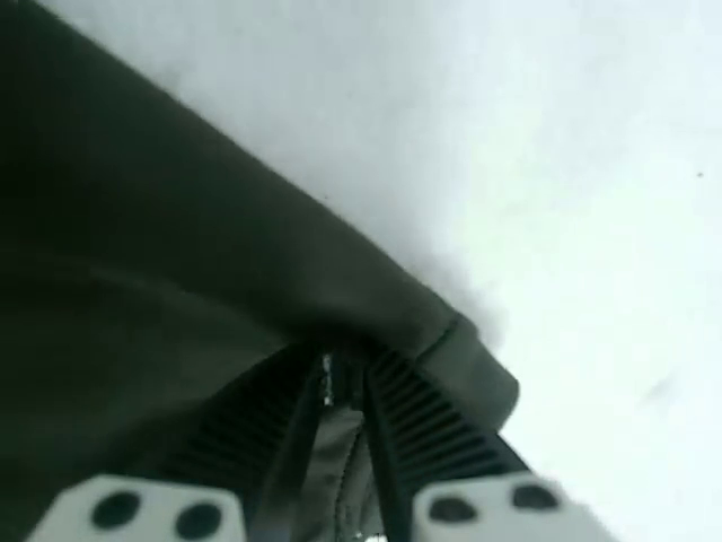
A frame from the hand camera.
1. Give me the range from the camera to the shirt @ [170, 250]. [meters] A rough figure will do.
about 0.12m
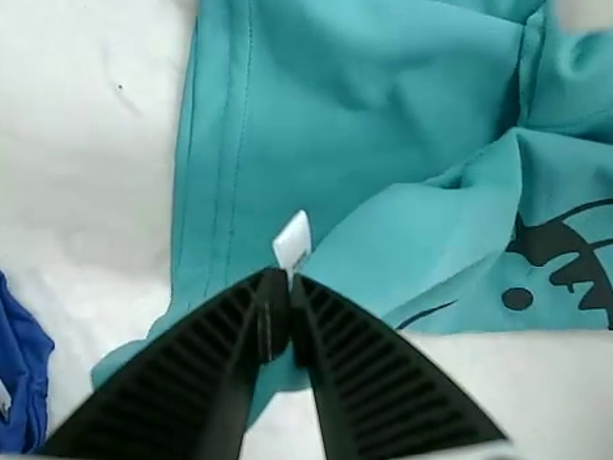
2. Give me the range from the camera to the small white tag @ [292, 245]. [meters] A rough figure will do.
about 0.16m
